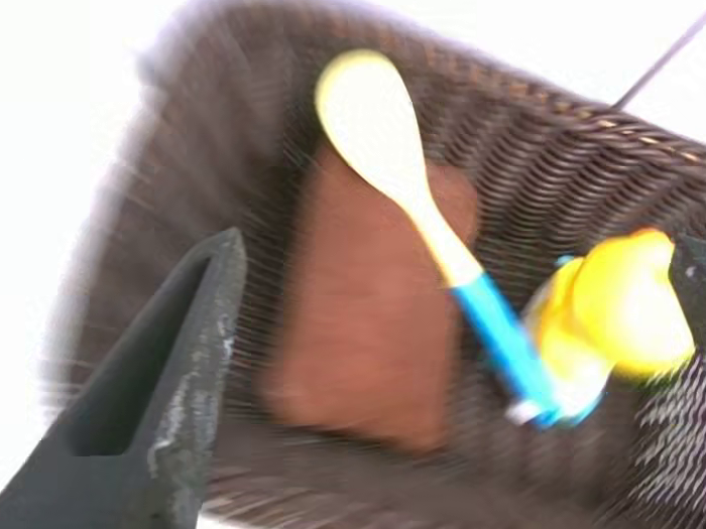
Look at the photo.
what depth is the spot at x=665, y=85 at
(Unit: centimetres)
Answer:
Maybe 28.0 centimetres.
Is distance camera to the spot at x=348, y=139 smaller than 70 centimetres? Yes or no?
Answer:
yes
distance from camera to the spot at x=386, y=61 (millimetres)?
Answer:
The depth is 290 millimetres.
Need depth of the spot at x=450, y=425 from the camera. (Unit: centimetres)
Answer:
32.7 centimetres, roughly.
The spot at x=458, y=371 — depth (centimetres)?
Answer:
Around 33.6 centimetres.
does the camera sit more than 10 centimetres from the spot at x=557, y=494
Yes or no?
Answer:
yes
